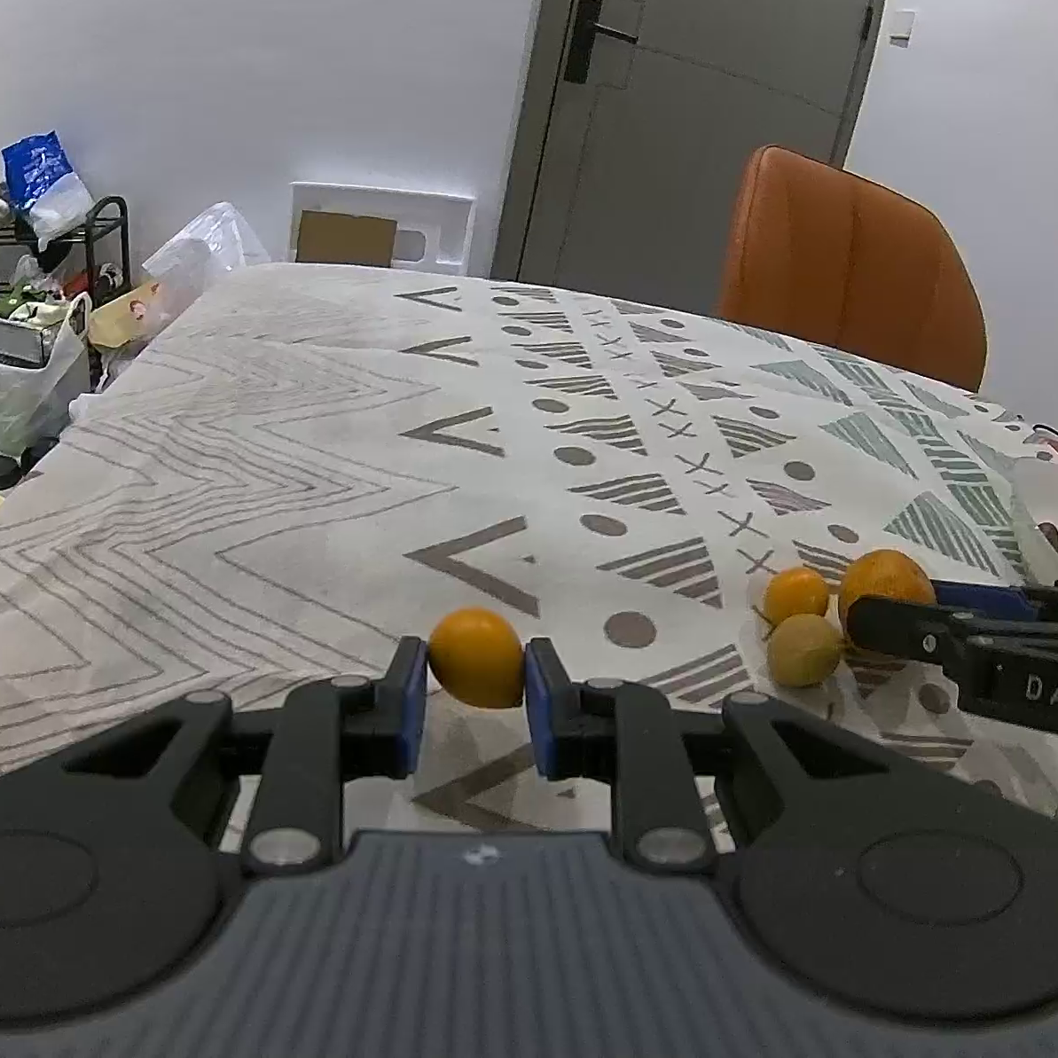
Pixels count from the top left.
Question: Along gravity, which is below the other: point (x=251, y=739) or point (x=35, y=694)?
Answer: point (x=35, y=694)

